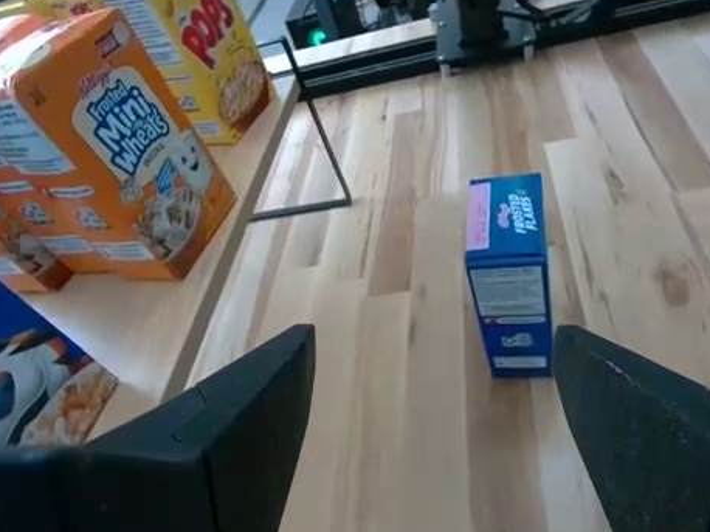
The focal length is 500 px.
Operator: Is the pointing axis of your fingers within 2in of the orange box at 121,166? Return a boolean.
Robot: False
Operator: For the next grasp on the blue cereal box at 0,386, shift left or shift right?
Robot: Left
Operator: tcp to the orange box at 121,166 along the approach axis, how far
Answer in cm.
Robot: 14.1cm
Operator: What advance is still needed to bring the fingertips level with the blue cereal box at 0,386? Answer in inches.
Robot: 2.4in
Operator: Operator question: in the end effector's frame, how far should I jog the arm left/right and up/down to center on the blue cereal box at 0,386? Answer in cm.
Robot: Left 15.8cm / down 5.2cm
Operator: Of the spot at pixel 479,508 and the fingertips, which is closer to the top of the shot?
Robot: The fingertips
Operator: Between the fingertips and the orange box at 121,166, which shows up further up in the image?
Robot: The orange box at 121,166
